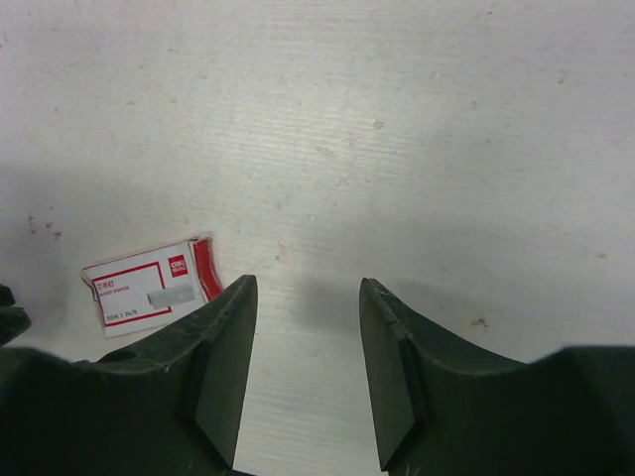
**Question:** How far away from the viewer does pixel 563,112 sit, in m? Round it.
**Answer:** 0.17

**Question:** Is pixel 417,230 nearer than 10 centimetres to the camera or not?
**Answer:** nope

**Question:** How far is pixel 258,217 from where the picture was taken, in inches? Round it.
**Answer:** 8

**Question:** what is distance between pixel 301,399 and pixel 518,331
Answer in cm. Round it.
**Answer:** 11

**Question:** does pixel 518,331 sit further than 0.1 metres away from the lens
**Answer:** yep

